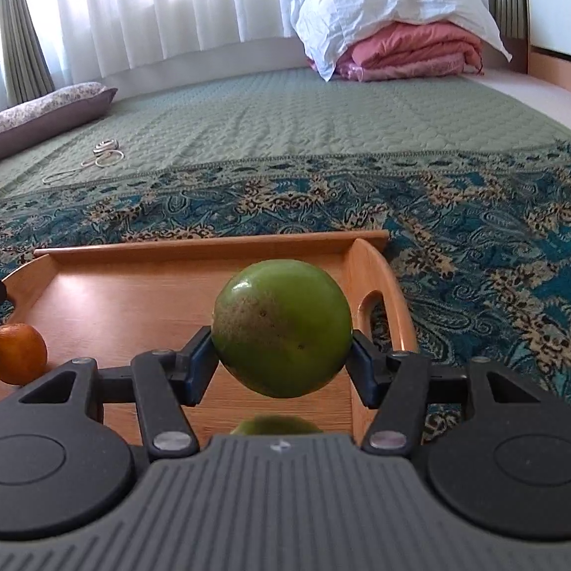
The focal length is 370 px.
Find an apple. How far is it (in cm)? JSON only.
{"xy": [282, 327], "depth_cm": 10.9}
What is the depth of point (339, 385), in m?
0.211
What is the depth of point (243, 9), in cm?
129.2
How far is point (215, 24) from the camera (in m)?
1.335
